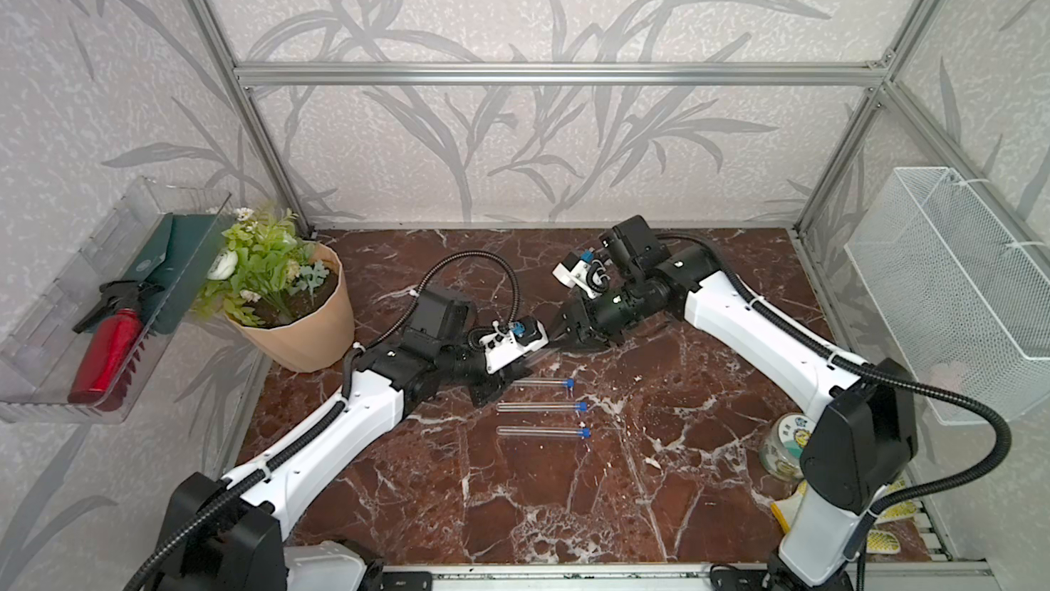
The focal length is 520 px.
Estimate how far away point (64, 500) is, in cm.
64.2
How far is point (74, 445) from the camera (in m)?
0.658
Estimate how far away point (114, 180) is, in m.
0.718
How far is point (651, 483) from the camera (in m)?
0.862
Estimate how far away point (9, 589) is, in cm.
57.5
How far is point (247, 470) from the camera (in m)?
0.447
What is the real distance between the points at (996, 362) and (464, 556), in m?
0.745
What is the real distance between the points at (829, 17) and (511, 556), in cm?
103.0
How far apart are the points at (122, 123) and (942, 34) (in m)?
1.271
